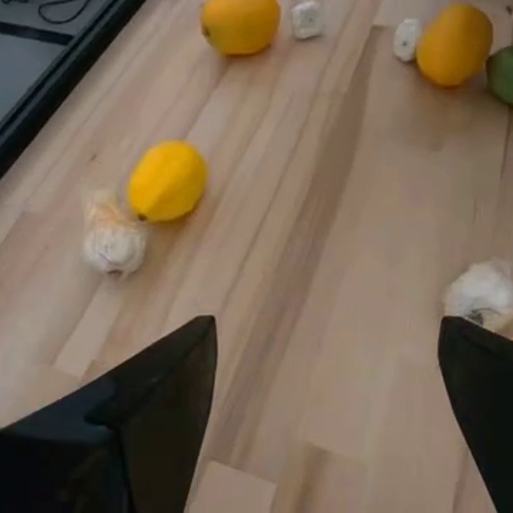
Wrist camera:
Need depth of the yellow fruit near [167, 184] from the camera.

about 315mm

What lateral offset separates the yellow fruit near [167, 184] from the gripper's fingertips?

left: 96mm

How far is the garlic bulb near [116, 235] laterally from where the fingertips are?

left: 128mm

How far to go forward till I'm level with the garlic bulb near [116, 235]?

about 195mm

